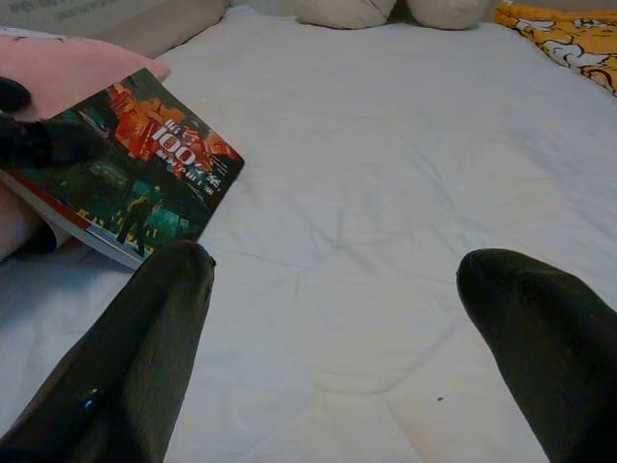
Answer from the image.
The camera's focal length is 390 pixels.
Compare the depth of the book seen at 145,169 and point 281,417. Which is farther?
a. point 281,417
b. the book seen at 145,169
b. the book seen at 145,169
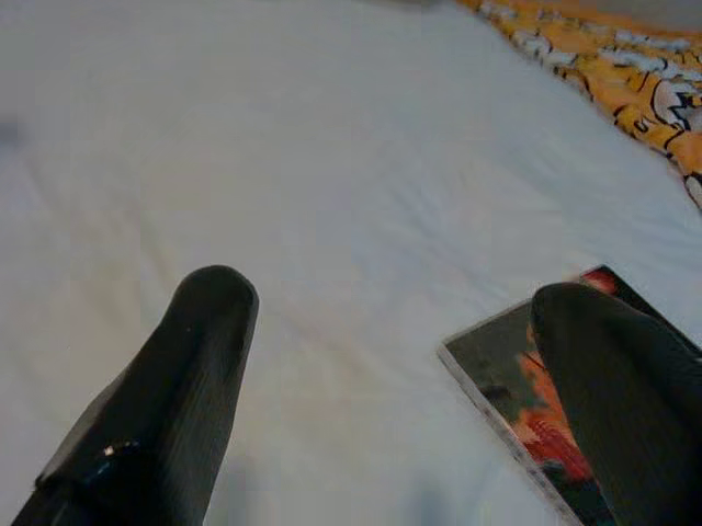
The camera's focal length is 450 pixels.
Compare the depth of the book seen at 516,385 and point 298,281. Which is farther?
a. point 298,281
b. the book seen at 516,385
a. point 298,281
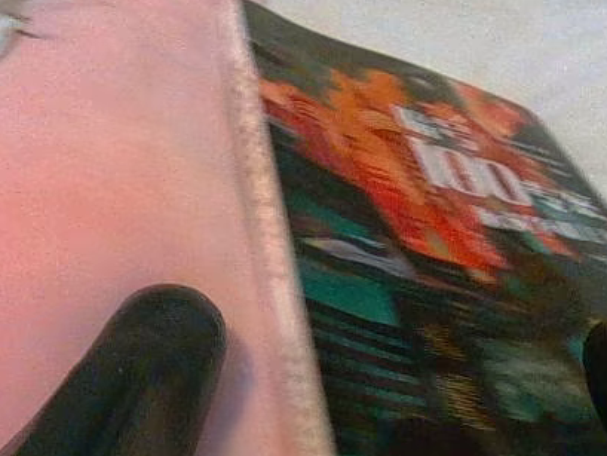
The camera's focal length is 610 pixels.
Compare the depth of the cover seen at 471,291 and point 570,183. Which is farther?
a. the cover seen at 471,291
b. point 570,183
b. point 570,183
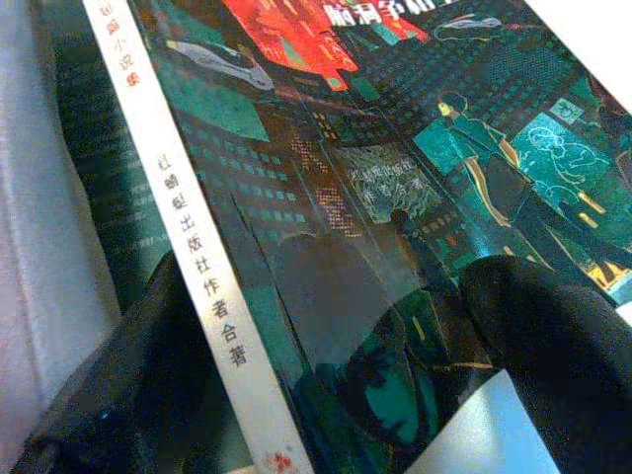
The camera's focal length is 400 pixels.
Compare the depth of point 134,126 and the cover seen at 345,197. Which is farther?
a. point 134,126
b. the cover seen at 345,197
b. the cover seen at 345,197
